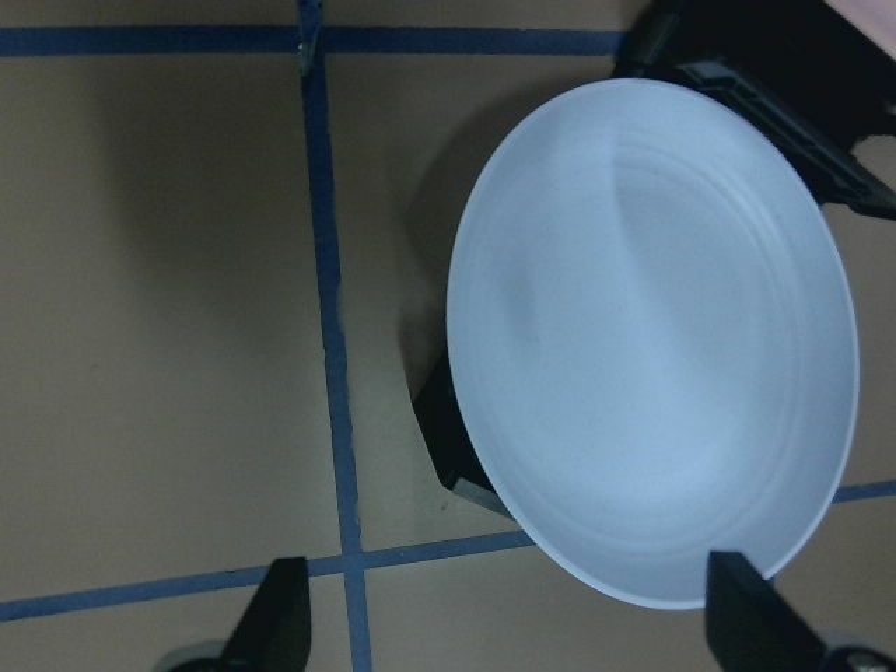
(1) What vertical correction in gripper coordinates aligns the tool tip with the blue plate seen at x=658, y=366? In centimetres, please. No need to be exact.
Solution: 3 up
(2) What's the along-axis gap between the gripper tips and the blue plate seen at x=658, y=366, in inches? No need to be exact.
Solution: 6
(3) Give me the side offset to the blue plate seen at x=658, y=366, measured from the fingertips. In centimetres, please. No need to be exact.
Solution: 8 right
